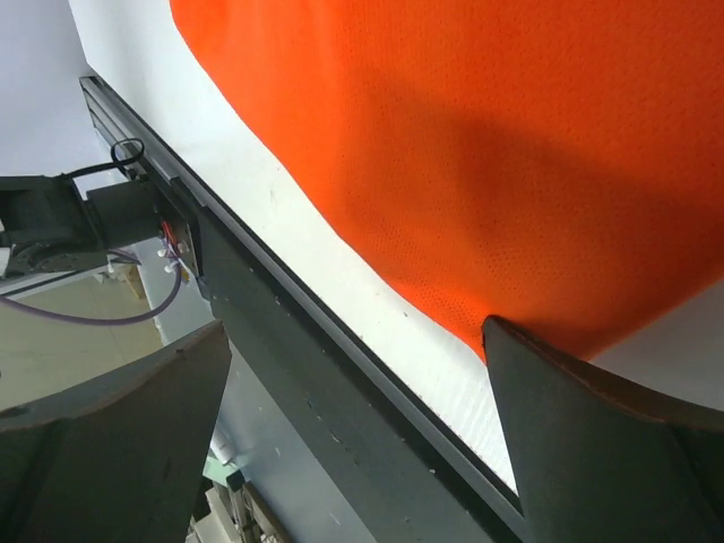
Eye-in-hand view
Comparing the point at (670,232) with the point at (506,454), the object at greater depth is the point at (506,454).
From the viewpoint of this photo, the dark metal rail at pixel (306,373) is 30.6 centimeters away.
The distance from the dark metal rail at pixel (306,373) to the point at (668,188) is 25.7 centimeters.
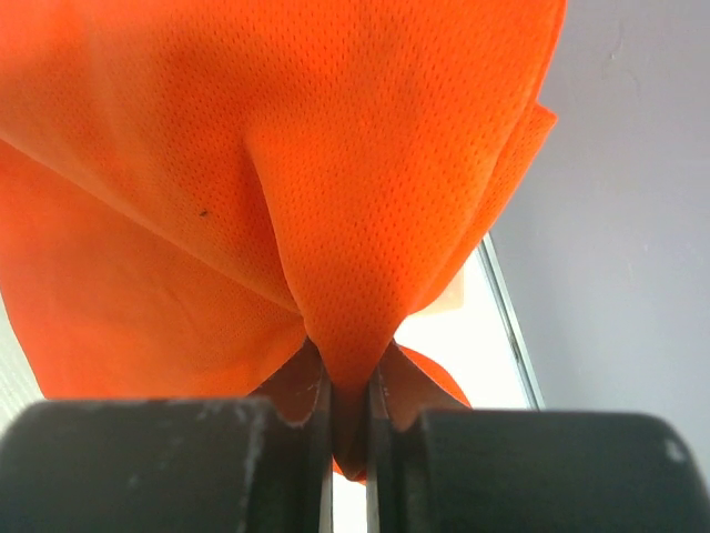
Comparing the point at (667,77) with the orange t-shirt at pixel (366,222), the object at greater depth is the point at (667,77).
From the viewpoint of this photo, the point at (317,253) is 10.8 centimeters away.
The distance from the point at (200,234) to the orange t-shirt at pixel (366,222) is 5.1 centimeters.
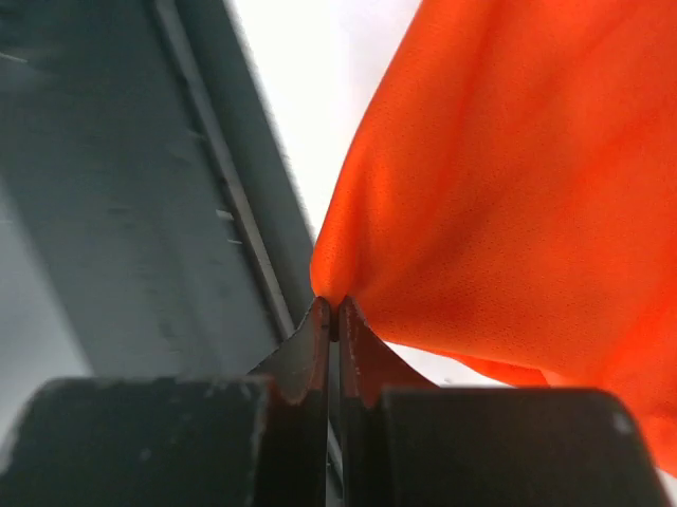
Comparing the orange fabric at pixel (508,190) with the point at (236,312), the object at greater depth is the point at (236,312).
From the viewpoint of this photo, the point at (395,17) is 16.7 centimeters away.
The distance from the point at (395,17) to the point at (512,212) is 9.3 centimeters.
